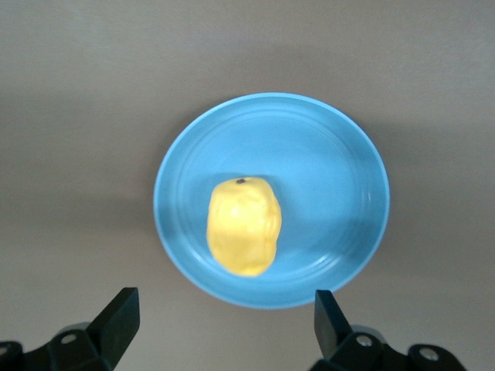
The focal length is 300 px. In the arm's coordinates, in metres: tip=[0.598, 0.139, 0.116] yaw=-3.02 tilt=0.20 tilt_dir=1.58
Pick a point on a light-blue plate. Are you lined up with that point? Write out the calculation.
Light-blue plate: at (322, 166)
Where the gripper would land: (236, 234)
Offset right in the picture ≈ 0.072 m
Offset up in the picture ≈ 0.044 m
Picture right, in the arm's axes = (cos(yaw), sin(yaw)) = (cos(-3.02), sin(-3.02)) = (-0.993, -0.121)
Picture up, in the arm's axes = (-sin(yaw), cos(yaw)) = (0.121, -0.993)
Move = offset right × picture right + offset up × picture up = 0.072 × (-0.993, -0.121) + 0.044 × (0.121, -0.993) = (-0.066, -0.052) m
New position = tip + move = (0.598, 0.139) + (-0.066, -0.052) = (0.532, 0.087) m
Distance to move = √((-0.066)² + (-0.052)²) = 0.084 m
Lined up (within 0.02 m)? 0.084 ≥ 0.02, so no
